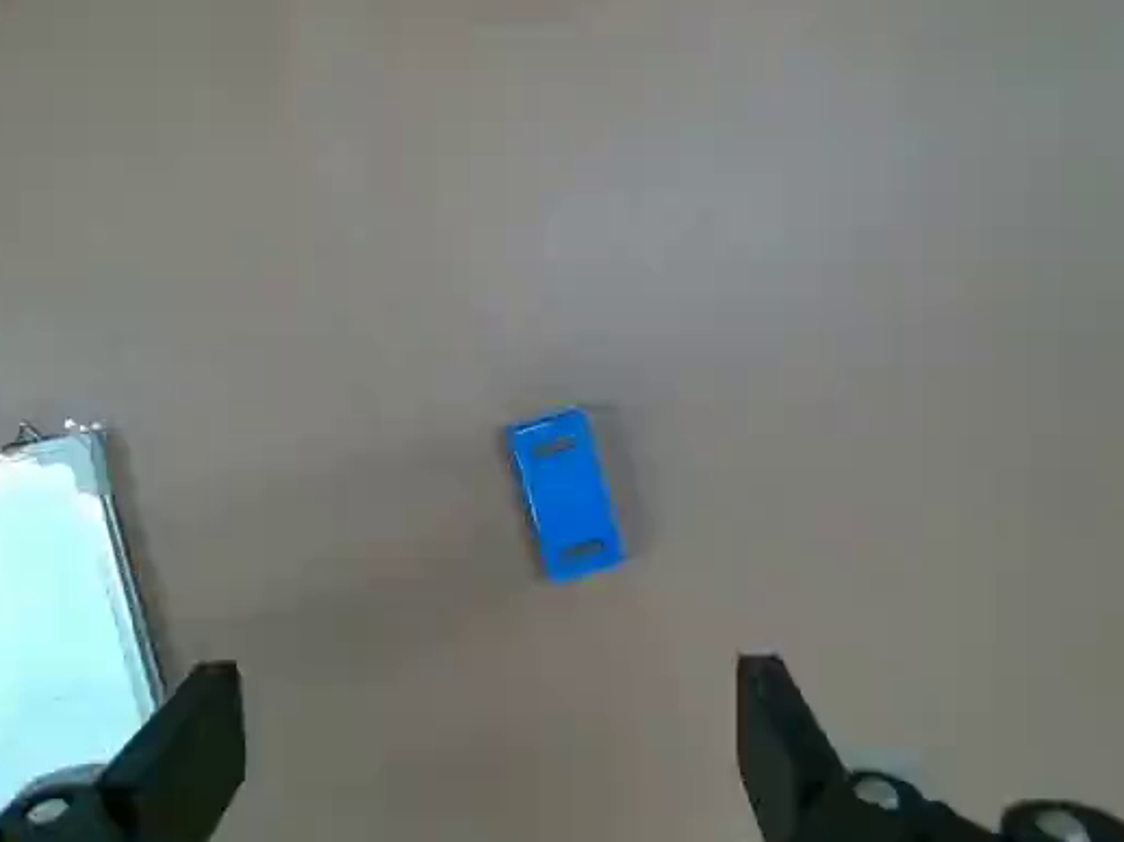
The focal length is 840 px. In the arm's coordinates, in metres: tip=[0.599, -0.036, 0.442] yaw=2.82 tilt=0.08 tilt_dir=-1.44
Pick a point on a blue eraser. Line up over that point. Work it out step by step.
Blue eraser: pixel (552, 450)
Going straight down, the gripper lands at: (554, 425)
Gap right in the image ≈ -0.002 m
Gap up in the image ≈ -0.016 m
Image right, in the arm's axes = (cos(yaw), sin(yaw)) = (cos(2.82), sin(2.82)) = (-0.949, 0.316)
Image up, in the arm's axes = (-sin(yaw), cos(yaw)) = (-0.316, -0.949)
Move = gap right · image right + gap up · image up = -0.002 · (-0.949, 0.316) + (-0.016) · (-0.316, -0.949) = (0.007, 0.015) m
New position = tip + move = (0.599, -0.036) + (0.007, 0.015) = (0.606, -0.021) m
Distance to move = √(0.007² + 0.015²) = 0.017 m
Lined up already (within 0.02 m)? 0.017 < 0.02, so yes
